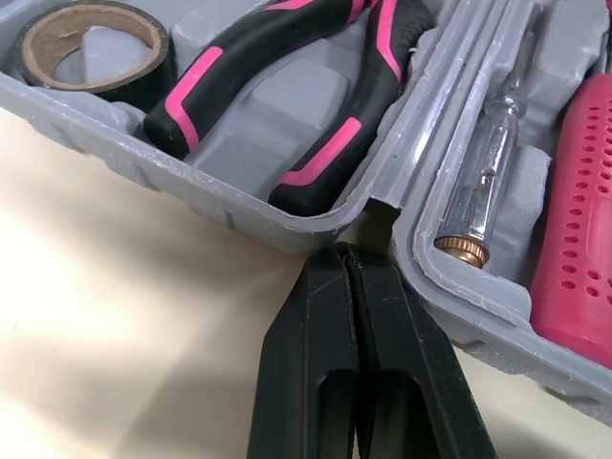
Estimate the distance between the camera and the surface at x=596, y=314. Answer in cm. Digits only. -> 7.8
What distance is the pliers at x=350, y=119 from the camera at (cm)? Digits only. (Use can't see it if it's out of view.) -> 10.0
